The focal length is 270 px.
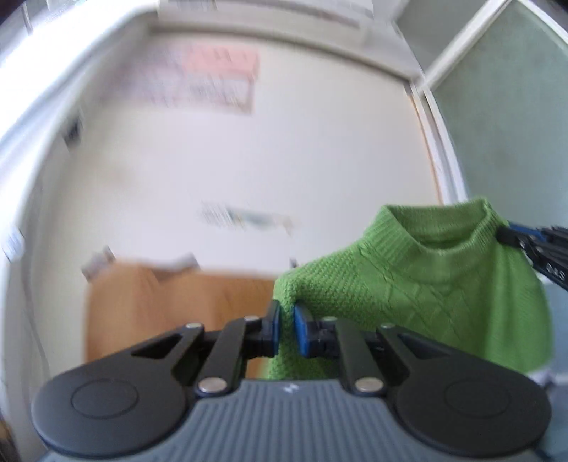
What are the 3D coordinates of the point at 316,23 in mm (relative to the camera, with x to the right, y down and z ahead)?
(105, -888, 781)

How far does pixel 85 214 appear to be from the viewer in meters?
0.516

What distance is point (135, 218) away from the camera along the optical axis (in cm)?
56.5

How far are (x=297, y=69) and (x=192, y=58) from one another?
38.3 cm

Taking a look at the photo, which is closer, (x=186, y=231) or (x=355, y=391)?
(x=355, y=391)

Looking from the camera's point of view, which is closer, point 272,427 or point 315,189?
point 272,427

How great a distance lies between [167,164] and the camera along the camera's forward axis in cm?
61.4

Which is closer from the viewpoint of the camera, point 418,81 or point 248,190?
point 248,190

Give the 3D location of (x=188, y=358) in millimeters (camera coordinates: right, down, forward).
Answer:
(-32, 36, 76)

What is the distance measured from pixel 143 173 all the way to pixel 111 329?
0.390 m

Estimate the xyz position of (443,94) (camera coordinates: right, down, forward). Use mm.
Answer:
(739, -732, 967)

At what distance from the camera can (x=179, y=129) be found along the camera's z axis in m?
0.642

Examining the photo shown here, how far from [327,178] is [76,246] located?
0.711 metres

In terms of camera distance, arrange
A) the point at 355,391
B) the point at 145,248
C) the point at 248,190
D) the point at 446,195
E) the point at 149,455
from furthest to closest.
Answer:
the point at 446,195, the point at 248,190, the point at 145,248, the point at 355,391, the point at 149,455

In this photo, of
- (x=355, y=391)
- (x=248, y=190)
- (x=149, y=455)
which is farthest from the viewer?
(x=248, y=190)

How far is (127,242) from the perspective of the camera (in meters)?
0.548

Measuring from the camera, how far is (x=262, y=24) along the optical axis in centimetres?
76.6

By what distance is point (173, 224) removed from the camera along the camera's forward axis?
1.958ft

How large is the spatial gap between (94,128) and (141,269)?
0.443 meters

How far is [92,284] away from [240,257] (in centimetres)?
38.0

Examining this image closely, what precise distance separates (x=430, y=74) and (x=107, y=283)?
1.376 m

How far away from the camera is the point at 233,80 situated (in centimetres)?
73.1

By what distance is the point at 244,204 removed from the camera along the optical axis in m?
0.667
